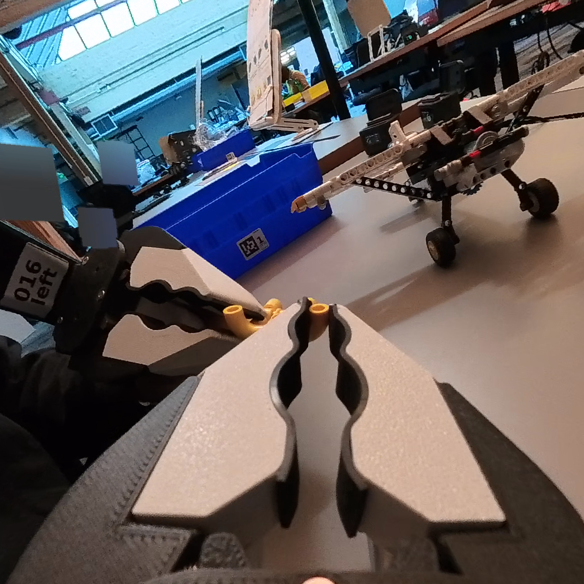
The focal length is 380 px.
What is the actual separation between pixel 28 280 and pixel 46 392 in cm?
17.6

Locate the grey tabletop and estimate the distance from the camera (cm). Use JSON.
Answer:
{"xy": [557, 352], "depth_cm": 19.6}

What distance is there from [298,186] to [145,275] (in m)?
0.377

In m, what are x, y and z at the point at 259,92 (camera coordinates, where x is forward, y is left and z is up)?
(1.376, 0.096, 0.643)

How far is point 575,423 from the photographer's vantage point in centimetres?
15.9

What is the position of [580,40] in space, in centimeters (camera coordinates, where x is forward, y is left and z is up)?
(180.2, -133.0, 112.9)

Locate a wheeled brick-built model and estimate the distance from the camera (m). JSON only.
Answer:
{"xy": [458, 164], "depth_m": 0.281}

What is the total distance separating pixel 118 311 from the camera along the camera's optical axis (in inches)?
9.11

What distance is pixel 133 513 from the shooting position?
0.062 m

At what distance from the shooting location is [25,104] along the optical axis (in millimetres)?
5368

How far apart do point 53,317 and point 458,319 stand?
264 millimetres

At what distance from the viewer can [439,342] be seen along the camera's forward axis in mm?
249

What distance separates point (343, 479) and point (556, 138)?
1.717 ft

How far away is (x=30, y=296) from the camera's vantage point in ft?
0.777

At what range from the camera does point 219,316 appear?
0.235m

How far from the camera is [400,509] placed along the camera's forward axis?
0.060m

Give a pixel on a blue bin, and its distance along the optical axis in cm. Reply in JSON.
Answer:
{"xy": [241, 209], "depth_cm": 52.9}
